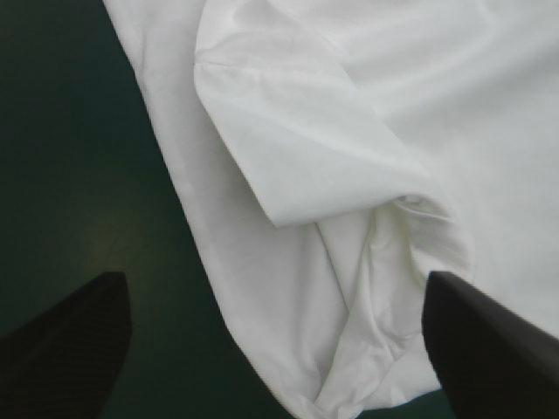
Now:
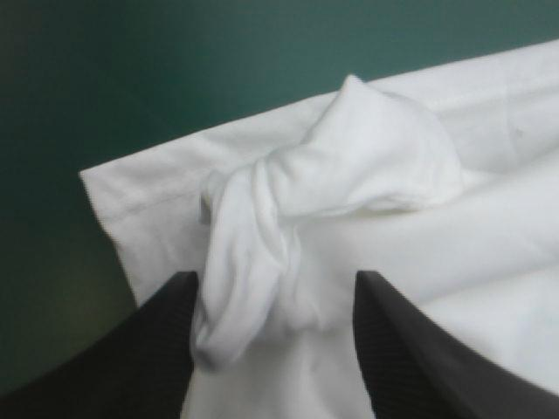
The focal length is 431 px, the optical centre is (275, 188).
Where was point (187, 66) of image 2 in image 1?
out of view
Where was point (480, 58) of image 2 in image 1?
out of view
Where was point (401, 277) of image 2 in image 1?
out of view
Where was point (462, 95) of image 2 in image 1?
out of view
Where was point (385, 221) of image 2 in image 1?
out of view
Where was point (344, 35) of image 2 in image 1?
out of view
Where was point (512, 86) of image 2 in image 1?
out of view
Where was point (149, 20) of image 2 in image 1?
out of view
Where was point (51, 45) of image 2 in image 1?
out of view
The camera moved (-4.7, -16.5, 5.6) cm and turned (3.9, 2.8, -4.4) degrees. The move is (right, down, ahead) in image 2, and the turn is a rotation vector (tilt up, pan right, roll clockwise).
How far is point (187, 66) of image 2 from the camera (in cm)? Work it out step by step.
In image 1: out of view, so can't triangulate
Depth ≈ 16.6 cm
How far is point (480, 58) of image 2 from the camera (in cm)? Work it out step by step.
In image 1: out of view, so can't triangulate
Depth ≈ 17.2 cm
